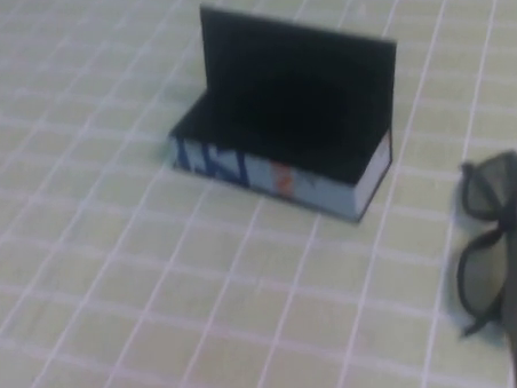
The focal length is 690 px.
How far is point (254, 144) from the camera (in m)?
0.51
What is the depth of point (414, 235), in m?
0.48
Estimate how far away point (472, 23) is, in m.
0.64
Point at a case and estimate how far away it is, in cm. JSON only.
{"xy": [292, 104], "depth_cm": 52.8}
